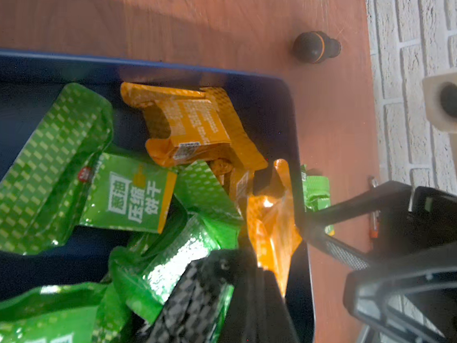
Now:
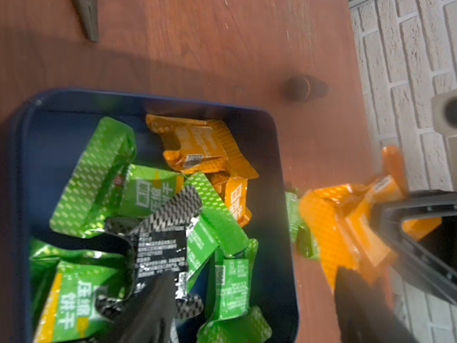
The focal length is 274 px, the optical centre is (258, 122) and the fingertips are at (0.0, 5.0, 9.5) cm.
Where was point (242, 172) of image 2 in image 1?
[247, 161]
